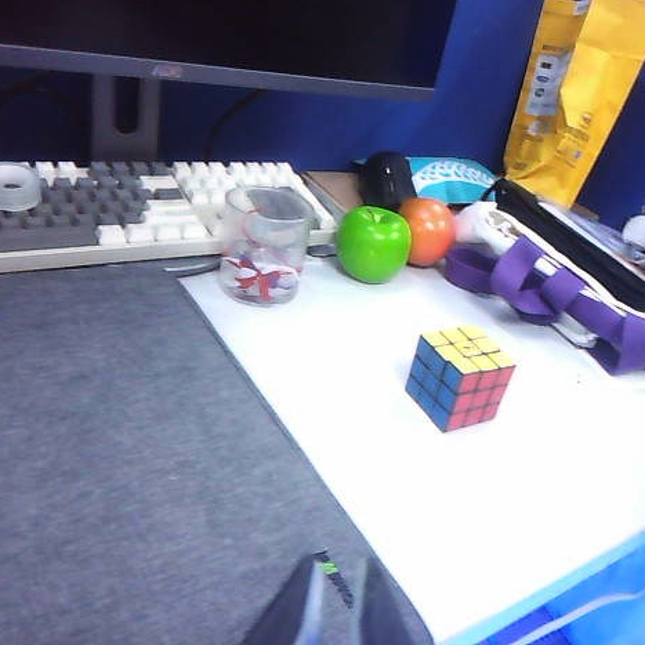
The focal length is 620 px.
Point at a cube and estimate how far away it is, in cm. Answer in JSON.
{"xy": [461, 372], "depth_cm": 46.3}
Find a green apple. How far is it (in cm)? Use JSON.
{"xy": [372, 234], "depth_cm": 63.7}
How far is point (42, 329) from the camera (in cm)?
44.9
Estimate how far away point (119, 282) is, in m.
0.520
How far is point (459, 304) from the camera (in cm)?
67.8
